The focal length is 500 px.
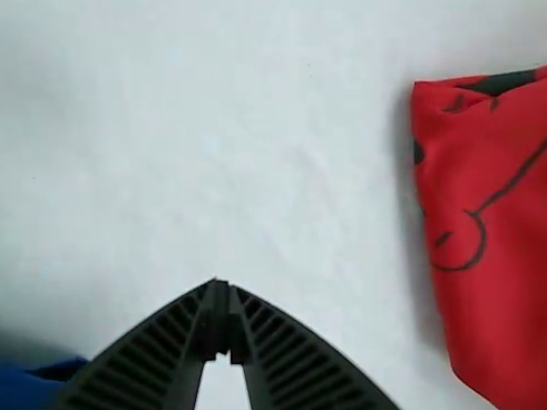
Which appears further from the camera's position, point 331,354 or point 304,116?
point 304,116

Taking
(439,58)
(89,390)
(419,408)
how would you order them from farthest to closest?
(419,408), (439,58), (89,390)

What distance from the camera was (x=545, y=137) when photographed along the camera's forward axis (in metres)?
0.177

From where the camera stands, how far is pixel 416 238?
0.660 ft

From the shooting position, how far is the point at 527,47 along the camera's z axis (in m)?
0.176

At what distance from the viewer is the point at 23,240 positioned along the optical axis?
7.73 inches

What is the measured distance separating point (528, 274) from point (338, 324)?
0.076m

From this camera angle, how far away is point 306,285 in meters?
0.207

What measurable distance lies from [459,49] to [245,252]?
10.6 cm

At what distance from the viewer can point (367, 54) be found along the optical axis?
175 mm

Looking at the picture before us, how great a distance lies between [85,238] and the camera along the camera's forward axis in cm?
19.7

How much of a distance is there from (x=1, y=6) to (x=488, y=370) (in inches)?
8.79

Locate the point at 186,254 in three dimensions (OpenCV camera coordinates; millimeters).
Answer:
(-35, 20, 201)

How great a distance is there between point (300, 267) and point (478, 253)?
67 millimetres

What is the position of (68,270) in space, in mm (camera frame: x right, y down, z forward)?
(-84, 27, 202)

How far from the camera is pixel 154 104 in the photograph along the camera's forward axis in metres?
0.179

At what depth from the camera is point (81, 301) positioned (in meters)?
0.207

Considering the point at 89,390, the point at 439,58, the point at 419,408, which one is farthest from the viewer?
the point at 419,408

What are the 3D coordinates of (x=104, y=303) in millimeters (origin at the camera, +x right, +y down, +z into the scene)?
(-71, 41, 208)

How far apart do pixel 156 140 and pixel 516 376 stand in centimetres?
16.9

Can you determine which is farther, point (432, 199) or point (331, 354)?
point (432, 199)

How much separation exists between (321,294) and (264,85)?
0.088 m

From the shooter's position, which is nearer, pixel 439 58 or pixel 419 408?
pixel 439 58
